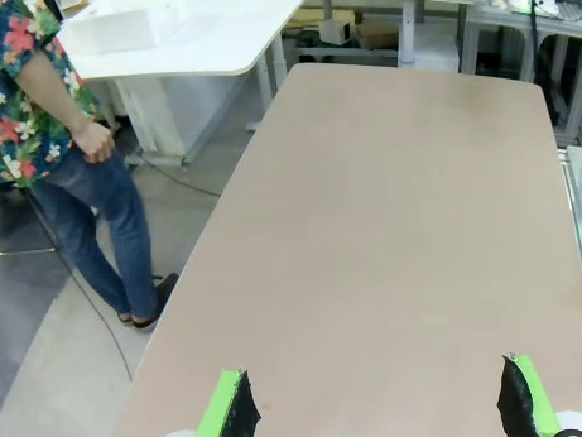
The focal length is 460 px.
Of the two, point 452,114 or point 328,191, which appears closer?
point 328,191

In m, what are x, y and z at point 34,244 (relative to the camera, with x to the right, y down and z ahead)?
(-1.349, 0.122, 2.148)

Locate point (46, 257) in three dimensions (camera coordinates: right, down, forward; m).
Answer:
(-1.241, 0.181, 2.086)

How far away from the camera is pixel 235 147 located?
245.3cm

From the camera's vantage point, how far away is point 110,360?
1.64m

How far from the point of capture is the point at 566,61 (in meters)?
2.26

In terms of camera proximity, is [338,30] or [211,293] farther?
[338,30]

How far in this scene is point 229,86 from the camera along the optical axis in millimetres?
2682

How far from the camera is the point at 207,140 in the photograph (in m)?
2.54

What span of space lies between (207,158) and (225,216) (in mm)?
1716

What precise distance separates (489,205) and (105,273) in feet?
4.28

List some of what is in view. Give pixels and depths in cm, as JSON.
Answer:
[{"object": "basket", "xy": [128, 22], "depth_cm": 128.6}]

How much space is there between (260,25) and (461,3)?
903 mm

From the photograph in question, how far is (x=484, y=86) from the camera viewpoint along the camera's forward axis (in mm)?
960

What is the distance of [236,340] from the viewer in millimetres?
600

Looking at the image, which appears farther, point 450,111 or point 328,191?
point 450,111

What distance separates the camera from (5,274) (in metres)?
2.04

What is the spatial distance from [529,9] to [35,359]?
8.510ft
